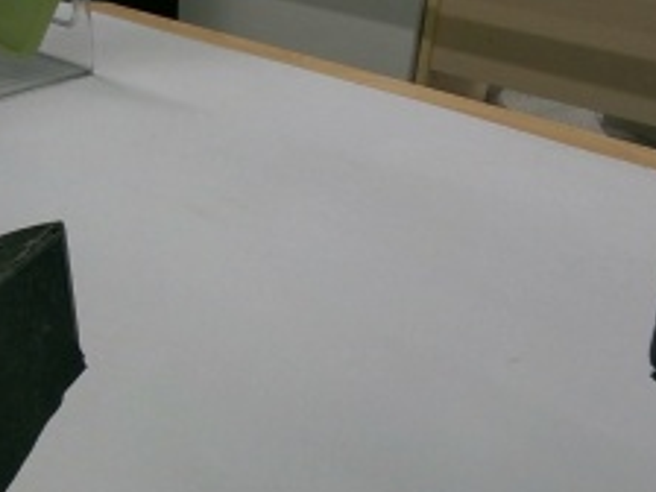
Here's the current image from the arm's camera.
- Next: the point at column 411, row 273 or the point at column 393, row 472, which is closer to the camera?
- Looking at the point at column 411, row 273 and the point at column 393, row 472, what sits nearer the lens is the point at column 393, row 472.
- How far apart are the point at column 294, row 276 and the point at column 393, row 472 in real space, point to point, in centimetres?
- Taking depth into account, the point at column 294, row 276 and the point at column 393, row 472 are 9.7 centimetres apart.
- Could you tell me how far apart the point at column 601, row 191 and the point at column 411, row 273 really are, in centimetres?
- A string stretched from the point at column 601, row 191 to the point at column 411, row 273 would measure 14.5 centimetres.
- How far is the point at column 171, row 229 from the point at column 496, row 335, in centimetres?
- Going straight from the point at column 171, row 229 to the point at column 496, row 335 covers 14.5 centimetres.
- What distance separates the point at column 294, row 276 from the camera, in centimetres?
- The estimated depth of the point at column 294, row 276 from the camera is 26.2 centimetres.
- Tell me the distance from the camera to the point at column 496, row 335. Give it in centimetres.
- From the viewpoint of this photo, the point at column 496, row 335 is 24.3 centimetres away.
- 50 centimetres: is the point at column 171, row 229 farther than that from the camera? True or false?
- False.
